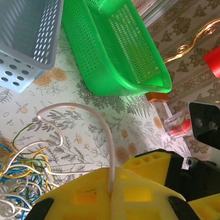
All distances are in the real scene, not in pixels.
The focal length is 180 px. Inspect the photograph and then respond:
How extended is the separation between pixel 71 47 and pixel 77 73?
0.202 ft

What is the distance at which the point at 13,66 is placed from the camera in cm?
21.5

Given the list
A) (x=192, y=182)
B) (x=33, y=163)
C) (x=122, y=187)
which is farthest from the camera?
(x=33, y=163)

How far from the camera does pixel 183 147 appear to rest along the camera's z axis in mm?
602

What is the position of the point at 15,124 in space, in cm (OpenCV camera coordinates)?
(-12.7, 1.9, 24.3)

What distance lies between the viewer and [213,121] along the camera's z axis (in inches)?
6.13

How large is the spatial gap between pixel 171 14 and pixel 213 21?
0.266m

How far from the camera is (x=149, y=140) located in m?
0.469

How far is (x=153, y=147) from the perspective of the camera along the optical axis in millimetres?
467

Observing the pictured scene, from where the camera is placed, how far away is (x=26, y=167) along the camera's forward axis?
204 millimetres

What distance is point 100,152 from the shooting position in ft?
1.088

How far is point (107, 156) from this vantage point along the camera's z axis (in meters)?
0.339

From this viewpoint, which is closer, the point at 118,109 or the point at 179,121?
the point at 118,109

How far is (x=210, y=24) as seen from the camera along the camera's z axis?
1.579ft

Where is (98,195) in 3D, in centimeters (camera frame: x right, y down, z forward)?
(-0.4, 3.1, 6.6)

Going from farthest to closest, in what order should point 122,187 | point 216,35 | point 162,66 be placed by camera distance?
point 216,35, point 162,66, point 122,187

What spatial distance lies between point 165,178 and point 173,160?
0.81 inches

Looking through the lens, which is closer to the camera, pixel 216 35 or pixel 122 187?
pixel 122 187

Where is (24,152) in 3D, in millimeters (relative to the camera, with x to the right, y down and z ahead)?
(-111, 55, 236)

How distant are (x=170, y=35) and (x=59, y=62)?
0.525m

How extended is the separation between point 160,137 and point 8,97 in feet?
1.315

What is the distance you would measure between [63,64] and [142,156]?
9.89 inches

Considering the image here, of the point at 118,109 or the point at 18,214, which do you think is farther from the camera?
the point at 118,109
